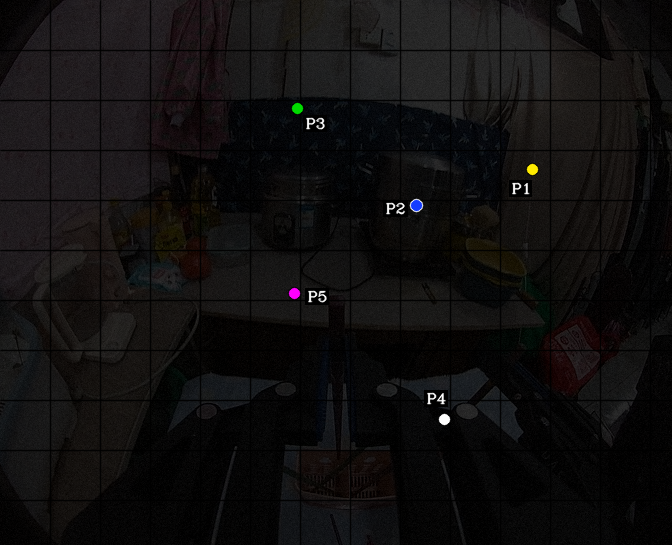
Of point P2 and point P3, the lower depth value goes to point P2.
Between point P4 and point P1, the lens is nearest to point P4.
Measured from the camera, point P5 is 0.68 m away.
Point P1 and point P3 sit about 0.94 m from each other.
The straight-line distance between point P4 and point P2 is 0.68 m.
